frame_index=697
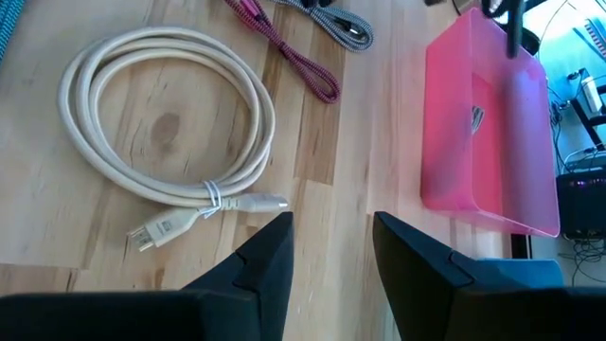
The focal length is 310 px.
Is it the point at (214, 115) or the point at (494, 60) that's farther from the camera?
The point at (494, 60)
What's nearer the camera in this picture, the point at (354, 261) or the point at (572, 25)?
The point at (354, 261)
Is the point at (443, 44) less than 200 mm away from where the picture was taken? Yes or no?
No
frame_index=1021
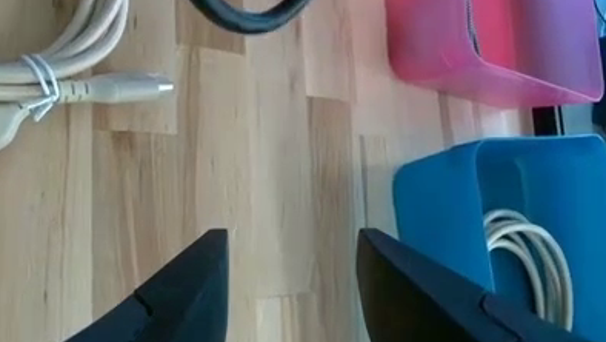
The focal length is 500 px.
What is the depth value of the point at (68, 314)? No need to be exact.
Around 209 mm
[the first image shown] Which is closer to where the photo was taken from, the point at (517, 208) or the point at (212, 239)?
The point at (212, 239)
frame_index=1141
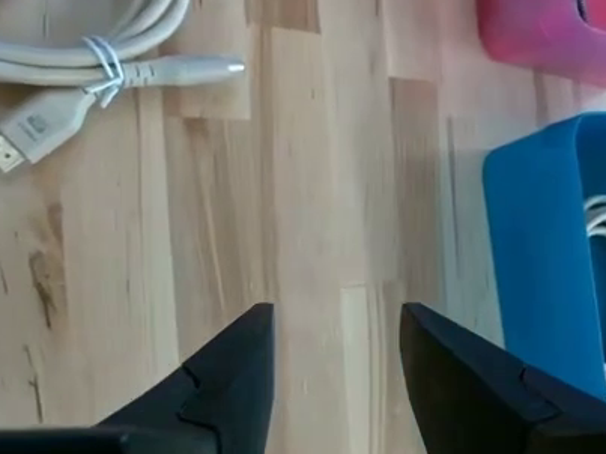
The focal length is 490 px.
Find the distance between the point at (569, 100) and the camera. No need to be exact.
Around 371 mm
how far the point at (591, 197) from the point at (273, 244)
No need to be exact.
Around 255 mm
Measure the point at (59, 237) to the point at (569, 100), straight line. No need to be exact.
Around 362 mm
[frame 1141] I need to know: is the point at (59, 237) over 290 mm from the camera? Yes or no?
No
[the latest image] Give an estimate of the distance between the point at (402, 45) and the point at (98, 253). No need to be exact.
Around 208 mm
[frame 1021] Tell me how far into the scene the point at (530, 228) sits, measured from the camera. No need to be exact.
Around 390 mm
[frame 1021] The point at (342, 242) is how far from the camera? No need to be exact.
Around 317 mm
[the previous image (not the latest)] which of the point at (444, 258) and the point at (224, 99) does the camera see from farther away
The point at (444, 258)
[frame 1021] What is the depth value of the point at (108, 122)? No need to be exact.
Around 230 mm
